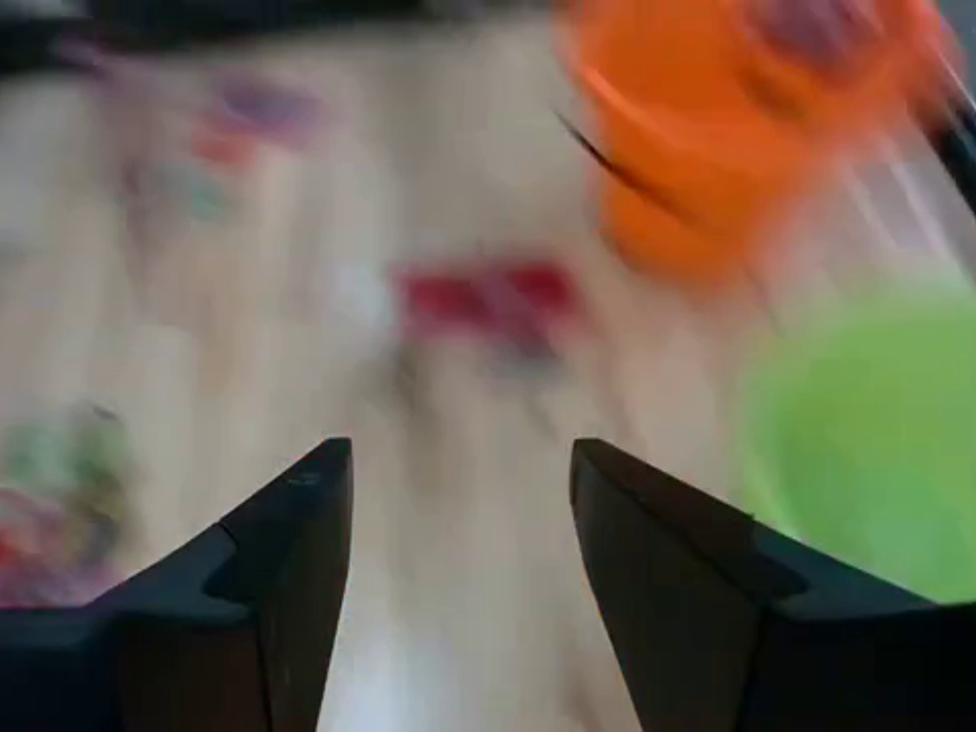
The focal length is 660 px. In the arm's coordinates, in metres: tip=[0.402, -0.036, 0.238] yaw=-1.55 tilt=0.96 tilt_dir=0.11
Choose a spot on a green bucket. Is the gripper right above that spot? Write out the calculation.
Green bucket: pixel (903, 440)
Spot straight below the gripper: (504, 692)
Error right in the image ≈ 0.196 m
Error up in the image ≈ 0.100 m
Image right, in the arm's axes = (cos(yaw), sin(yaw)) = (cos(-1.55), sin(-1.55)) = (0.021, -1.000)
Image up, in the arm's axes = (-sin(yaw), cos(yaw)) = (1.000, 0.021)
Move = error right × image right + error up × image up = 0.196 × (0.021, -1.000) + 0.100 × (1.000, 0.021) = (0.104, -0.194) m
Target = tip + move = (0.402, -0.036) + (0.104, -0.194) = (0.506, -0.230) m
Length of the move = √(0.104² + (-0.194)²) = 0.220 m
Lined up (within 0.02 m)? 0.220 ≥ 0.02, so no
